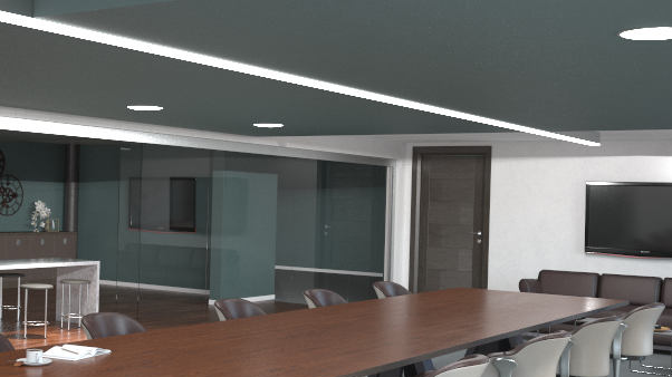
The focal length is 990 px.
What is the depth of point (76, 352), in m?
4.304
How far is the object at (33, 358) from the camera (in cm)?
405.4
